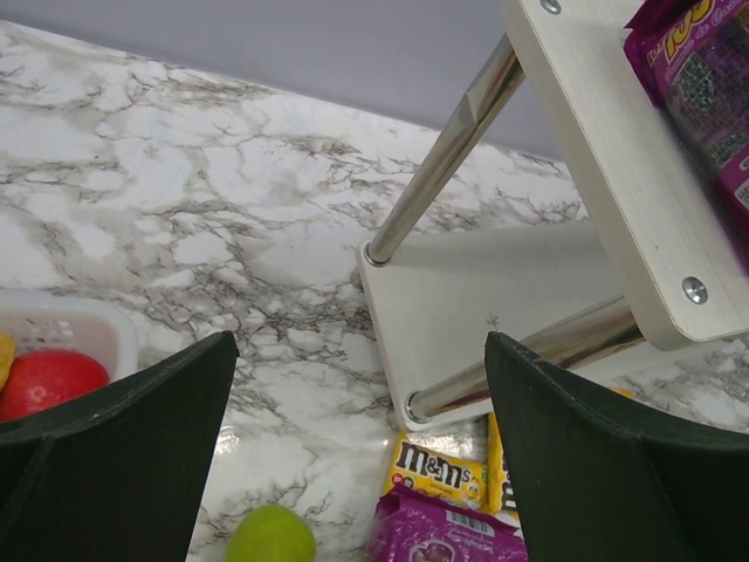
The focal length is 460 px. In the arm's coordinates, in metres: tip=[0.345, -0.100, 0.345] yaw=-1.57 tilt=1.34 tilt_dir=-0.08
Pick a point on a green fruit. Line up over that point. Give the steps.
Green fruit: at (272, 533)
Going straight down, the gripper lands at: (255, 452)
Error right in the image ~ 0.014 m
Error up in the image ~ -0.065 m
Image right, in the arm's axes = (cos(yaw), sin(yaw)) = (cos(-1.57), sin(-1.57)) = (0.001, -1.000)
Image up, in the arm's axes = (-sin(yaw), cos(yaw)) = (1.000, 0.001)
Move = error right * image right + error up * image up = 0.014 * (0.001, -1.000) + (-0.065) * (1.000, 0.001) = (-0.065, -0.014) m
Goal = tip + move = (0.345, -0.100) + (-0.065, -0.014) = (0.280, -0.114) m
Length of the move = sqrt((-0.065)**2 + (-0.014)**2) = 0.066 m
Lined up before the move (within 0.02 m)? 0.066 >= 0.02, so no
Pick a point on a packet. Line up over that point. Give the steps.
Packet: at (417, 527)
Going straight down, the gripper lands at: (255, 452)
Error right in the image ~ 0.133 m
Error up in the image ~ -0.062 m
Image right, in the arm's axes = (cos(yaw), sin(yaw)) = (cos(-1.57), sin(-1.57)) = (0.001, -1.000)
Image up, in the arm's axes = (-sin(yaw), cos(yaw)) = (1.000, 0.001)
Move = error right * image right + error up * image up = 0.133 * (0.001, -1.000) + (-0.062) * (1.000, 0.001) = (-0.062, -0.133) m
Goal = tip + move = (0.345, -0.100) + (-0.062, -0.133) = (0.283, -0.233) m
Length of the move = sqrt((-0.062)**2 + (-0.133)**2) = 0.147 m
Lined up before the move (within 0.02 m)? 0.147 >= 0.02, so no
